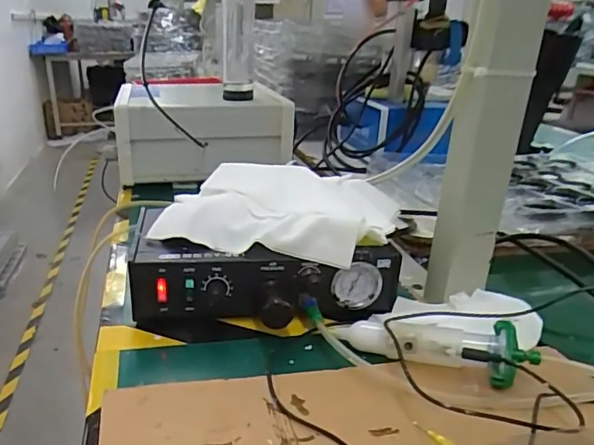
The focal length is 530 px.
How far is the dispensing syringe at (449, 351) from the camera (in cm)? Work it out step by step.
Edge pixels: (357, 351), (538, 351)
Physical span ≈ 13.8 cm
Apparent span = 538 - 357 = 181 px
Distance from the camera = focal length * physical span / apparent span = 530 * 13.8 / 181 = 40.4 cm
